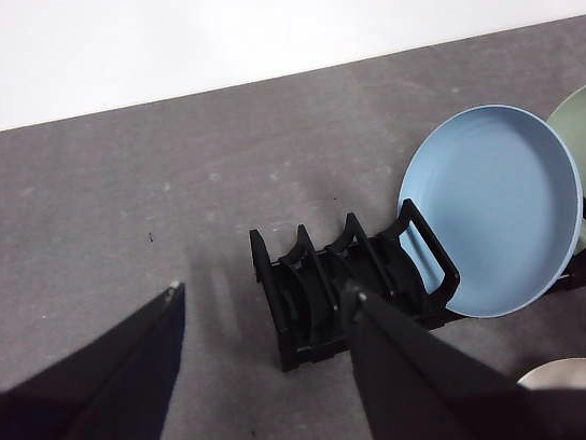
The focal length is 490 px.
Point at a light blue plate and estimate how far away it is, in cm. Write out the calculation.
Position in the image: (491, 179)
Edges: (455, 115), (539, 296)
Span in pixels = √((539 − 455)² + (296 − 115)²) = 200 px
Real span ≈ 19.7 cm
Distance = focal length × real span ÷ span in pixels = 490 × 19.7 ÷ 200 = 48.3 cm
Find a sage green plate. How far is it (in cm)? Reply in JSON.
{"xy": [575, 120], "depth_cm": 55.2}
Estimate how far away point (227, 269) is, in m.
0.571
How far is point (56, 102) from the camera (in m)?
0.767
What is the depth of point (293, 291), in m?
0.519
